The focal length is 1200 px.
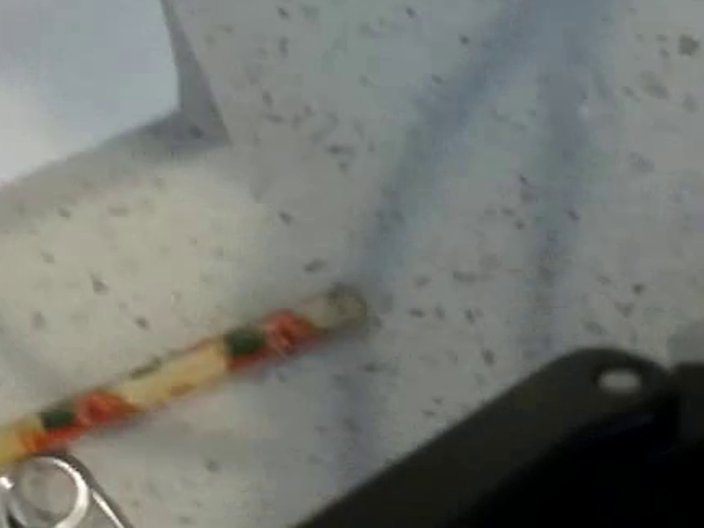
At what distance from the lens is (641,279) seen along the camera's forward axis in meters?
0.224

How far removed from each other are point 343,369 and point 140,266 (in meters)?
0.045

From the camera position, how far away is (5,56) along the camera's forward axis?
9.64 inches

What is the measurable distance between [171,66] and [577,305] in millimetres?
90

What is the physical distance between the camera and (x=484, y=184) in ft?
0.744

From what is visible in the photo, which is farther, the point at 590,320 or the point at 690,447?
the point at 590,320

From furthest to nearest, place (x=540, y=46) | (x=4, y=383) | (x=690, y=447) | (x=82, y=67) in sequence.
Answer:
1. (x=4, y=383)
2. (x=82, y=67)
3. (x=540, y=46)
4. (x=690, y=447)

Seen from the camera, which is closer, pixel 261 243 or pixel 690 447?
pixel 690 447

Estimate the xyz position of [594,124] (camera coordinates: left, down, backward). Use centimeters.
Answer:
(-4.4, -2.6, -21.6)

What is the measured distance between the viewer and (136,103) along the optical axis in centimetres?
24.1

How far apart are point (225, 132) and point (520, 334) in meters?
0.069

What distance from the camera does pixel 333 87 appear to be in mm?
229

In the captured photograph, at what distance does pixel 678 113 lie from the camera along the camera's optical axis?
0.211 metres

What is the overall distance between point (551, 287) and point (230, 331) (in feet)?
0.215

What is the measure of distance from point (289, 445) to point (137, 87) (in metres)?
0.079

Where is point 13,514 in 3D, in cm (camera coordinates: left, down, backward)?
(7.0, 5.3, -28.4)

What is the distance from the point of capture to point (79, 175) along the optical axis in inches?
9.89

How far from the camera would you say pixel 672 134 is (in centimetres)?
21.2

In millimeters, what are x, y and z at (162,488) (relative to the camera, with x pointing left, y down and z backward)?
(38, 47, -272)

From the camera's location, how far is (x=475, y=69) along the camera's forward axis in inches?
8.65

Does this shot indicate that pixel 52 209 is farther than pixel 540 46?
Yes

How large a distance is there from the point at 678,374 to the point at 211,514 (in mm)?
163

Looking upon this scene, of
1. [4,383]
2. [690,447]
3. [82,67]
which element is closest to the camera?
[690,447]
